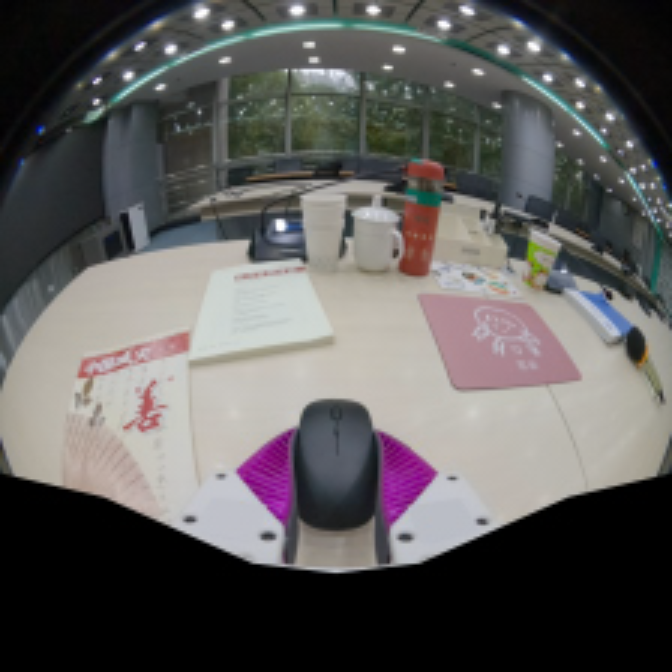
<question>Next: depth of pixel (259, 124) minus depth of pixel (529, 202).
A) 8.3m
B) 2.1m
C) 4.1m
D) 1.0m</question>
<answer>D) 1.0m</answer>
<question>Next: depth of pixel (343, 169) minus depth of pixel (259, 400).
A) 0.6m
B) 0.3m
C) 1.3m
D) 2.6m</question>
<answer>D) 2.6m</answer>
<question>Next: depth of pixel (226, 268) minus depth of pixel (271, 415).
A) 0.3m
B) 0.5m
C) 0.1m
D) 0.9m</question>
<answer>A) 0.3m</answer>
<question>What's the camera depth reading for pixel (370, 127)?
A) 3.8m
B) 8.2m</question>
<answer>A) 3.8m</answer>
<question>How far are pixel (370, 127) and pixel (271, 415) from each other?
A) 10.2m
B) 18.8m
C) 5.5m</question>
<answer>C) 5.5m</answer>
<question>Distance of pixel (529, 202) relative to pixel (259, 400)?
A) 7.5m
B) 4.1m</question>
<answer>B) 4.1m</answer>
